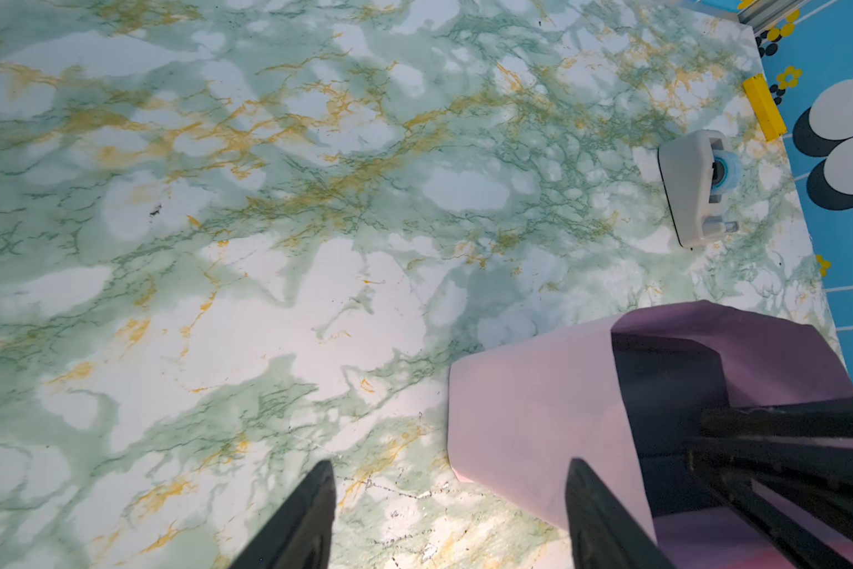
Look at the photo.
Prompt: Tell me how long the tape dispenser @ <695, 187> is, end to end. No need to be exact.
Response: 11 cm

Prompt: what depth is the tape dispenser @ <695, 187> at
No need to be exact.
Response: 41 cm

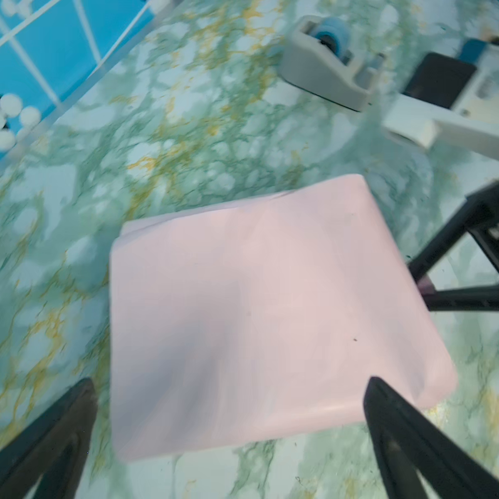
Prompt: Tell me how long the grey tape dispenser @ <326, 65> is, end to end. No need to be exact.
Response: 12 cm

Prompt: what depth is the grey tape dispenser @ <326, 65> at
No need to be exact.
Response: 32 cm

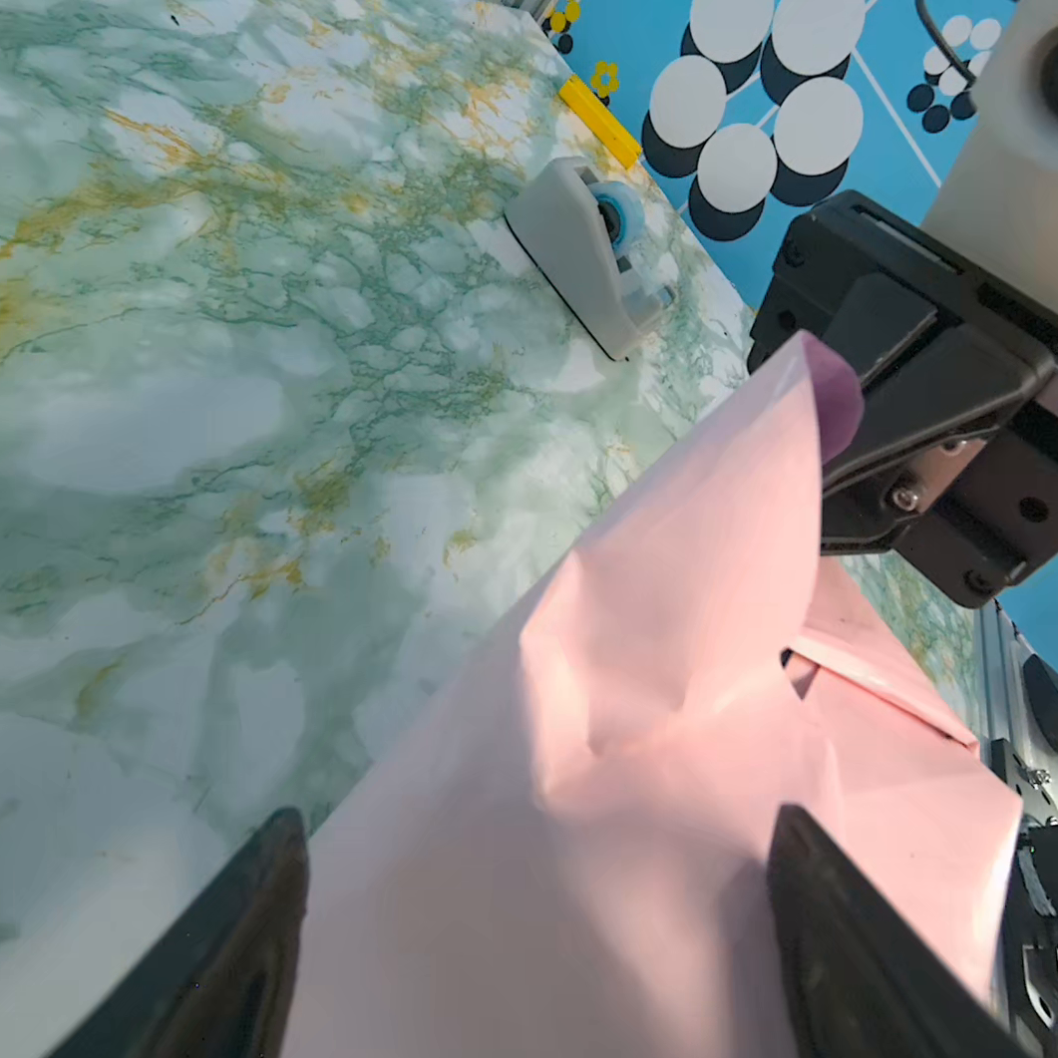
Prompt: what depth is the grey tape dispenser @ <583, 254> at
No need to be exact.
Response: 41 cm

